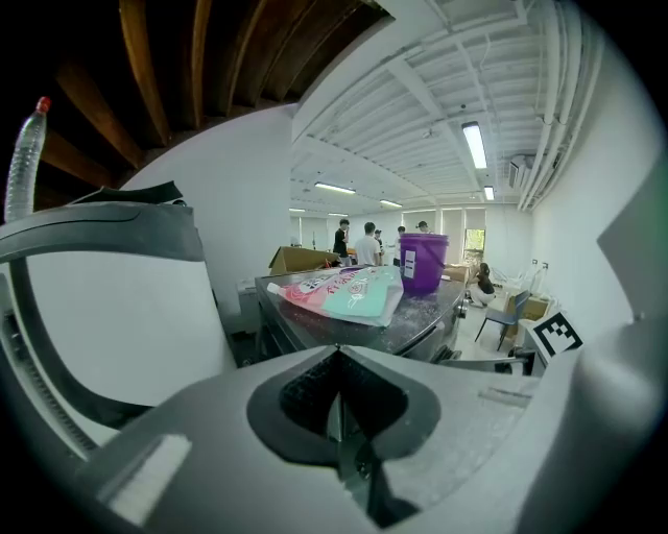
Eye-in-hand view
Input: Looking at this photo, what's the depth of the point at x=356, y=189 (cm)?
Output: approximately 374cm
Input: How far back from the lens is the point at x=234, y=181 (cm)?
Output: approximately 101cm
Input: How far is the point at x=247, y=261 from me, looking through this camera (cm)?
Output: approximately 121cm
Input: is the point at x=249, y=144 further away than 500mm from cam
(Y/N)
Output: Y
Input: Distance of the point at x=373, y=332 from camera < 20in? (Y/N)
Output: Y
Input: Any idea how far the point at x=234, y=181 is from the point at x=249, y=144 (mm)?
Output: approximately 362mm
